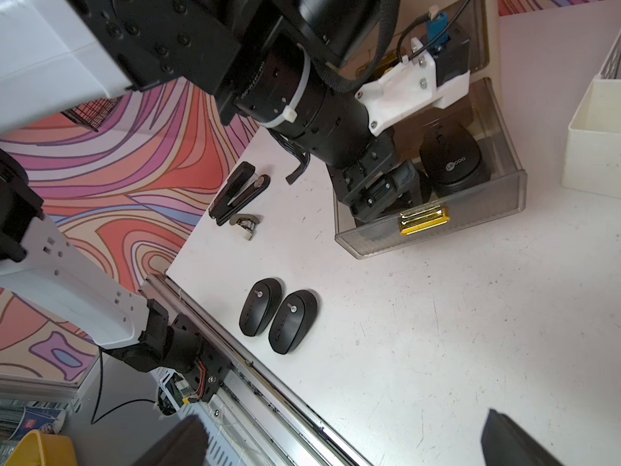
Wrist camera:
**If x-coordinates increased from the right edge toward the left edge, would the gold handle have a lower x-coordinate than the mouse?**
Yes

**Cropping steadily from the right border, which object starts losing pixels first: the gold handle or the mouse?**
The gold handle

